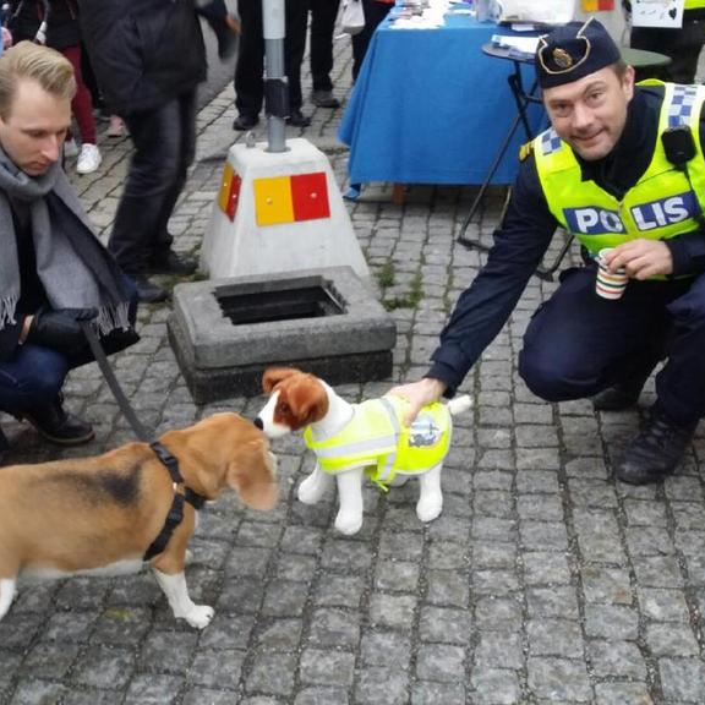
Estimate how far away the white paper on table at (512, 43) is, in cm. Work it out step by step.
Edge pixels: (490, 42), (537, 45)
Real size: about 25.3 cm
Size in the image = sqrt((537 - 490)^2 + (45 - 42)^2) = 47 px
Focal length: about 1040 px
Depth = focal length * real size / size in the image = 1040 * 25.3 / 47 = 559.8 cm
